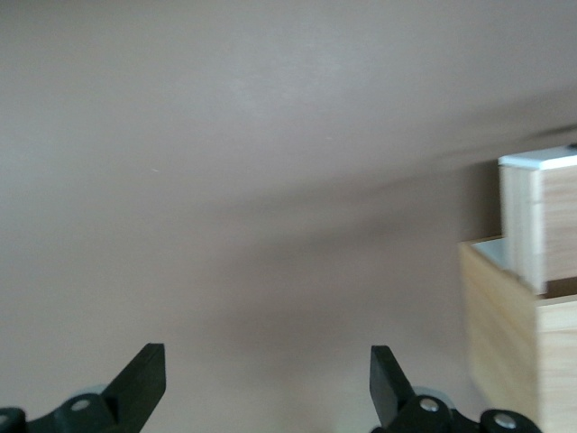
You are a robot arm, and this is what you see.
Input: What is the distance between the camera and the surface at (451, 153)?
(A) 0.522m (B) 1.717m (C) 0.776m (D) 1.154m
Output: A
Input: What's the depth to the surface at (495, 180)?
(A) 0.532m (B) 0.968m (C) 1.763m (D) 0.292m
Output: A
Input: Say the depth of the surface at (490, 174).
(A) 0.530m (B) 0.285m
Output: A
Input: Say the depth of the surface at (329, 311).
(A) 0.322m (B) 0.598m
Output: B
